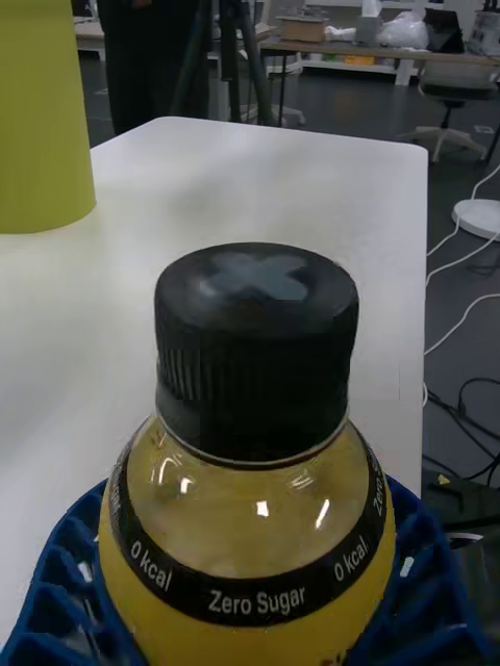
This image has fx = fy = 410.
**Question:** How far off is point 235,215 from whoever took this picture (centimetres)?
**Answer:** 56.0 centimetres

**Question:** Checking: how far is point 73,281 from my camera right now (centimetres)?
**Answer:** 42.8 centimetres

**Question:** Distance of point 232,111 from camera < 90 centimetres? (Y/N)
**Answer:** N

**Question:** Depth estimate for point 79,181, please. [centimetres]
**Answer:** 51.4 centimetres

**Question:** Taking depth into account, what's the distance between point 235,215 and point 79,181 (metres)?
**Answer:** 0.204 metres

